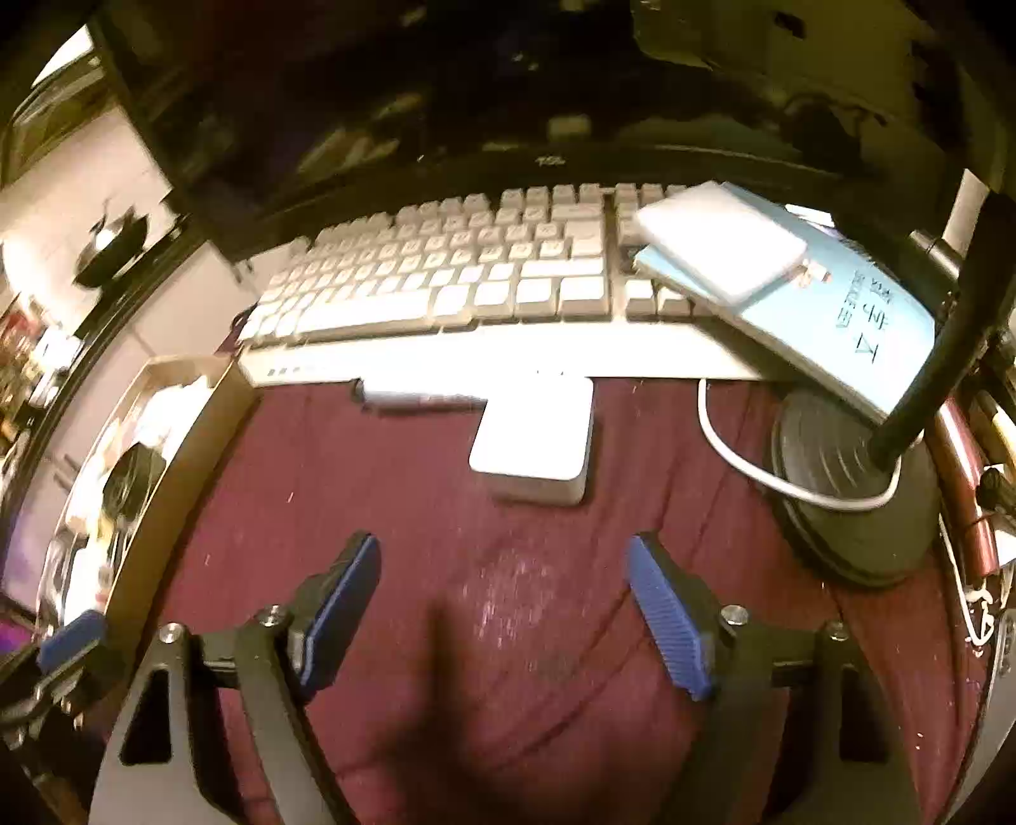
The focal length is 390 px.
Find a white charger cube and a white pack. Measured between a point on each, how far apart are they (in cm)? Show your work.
White charger cube: at (534, 445), depth: about 15.2 cm
White pack: at (723, 241), depth: about 15.7 cm
Difference across the image: about 14.0 cm
Depth difference = 15.7 - 15.2 = 0.5 cm
Distance = sqrt(difference across the image^2 + depth difference^2) = sqrt(14.0^2 + 0.5^2) = 14.0 cm
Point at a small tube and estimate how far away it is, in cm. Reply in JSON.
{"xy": [420, 398], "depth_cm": 19.7}
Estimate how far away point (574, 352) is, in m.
0.198
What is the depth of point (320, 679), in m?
0.063
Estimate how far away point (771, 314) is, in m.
0.146
